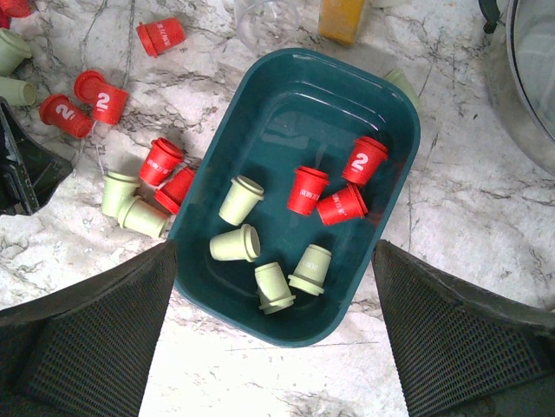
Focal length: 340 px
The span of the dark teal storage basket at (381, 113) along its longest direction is two hundred forty-three millimetres.
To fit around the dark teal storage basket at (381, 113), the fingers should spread one hundred sixty-four millimetres.
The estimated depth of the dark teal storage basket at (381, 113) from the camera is three hundred twenty-nine millimetres.
